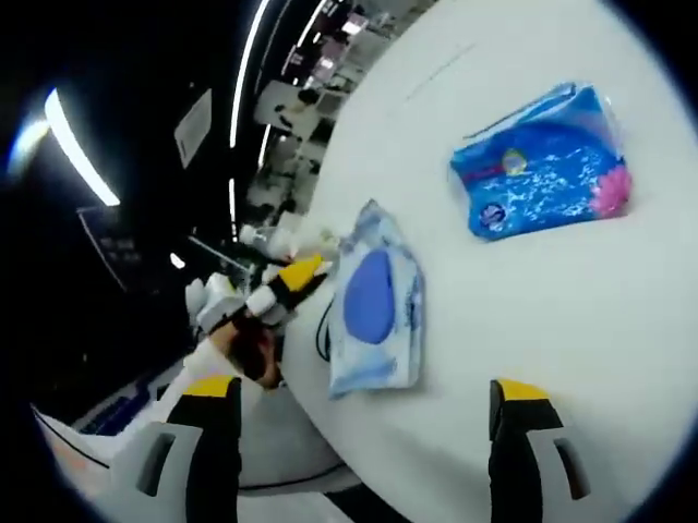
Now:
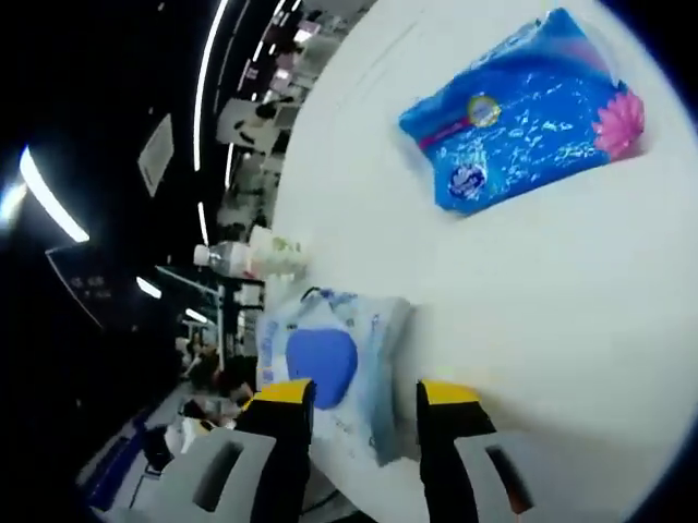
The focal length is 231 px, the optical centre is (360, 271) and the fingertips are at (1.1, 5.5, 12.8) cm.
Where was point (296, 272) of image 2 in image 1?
[333, 262]
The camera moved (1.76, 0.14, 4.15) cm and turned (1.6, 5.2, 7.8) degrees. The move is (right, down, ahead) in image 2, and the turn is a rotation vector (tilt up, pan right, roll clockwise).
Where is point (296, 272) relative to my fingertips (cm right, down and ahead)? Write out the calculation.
Match in image 1: (333, 262)
Lens distortion: too large to triangulate
Depth by eye ~ 32.8 cm
Right of the camera ~ -9.4 cm
Down from the camera ~ 0.3 cm
From the fingertips = (right, down, depth) - fingertips = (-9.4, 0.3, 32.8) - (1.1, 5.5, 12.8) = (-10.5, -5.2, 20.0) cm
Would the fingertips close on that exact spot? no
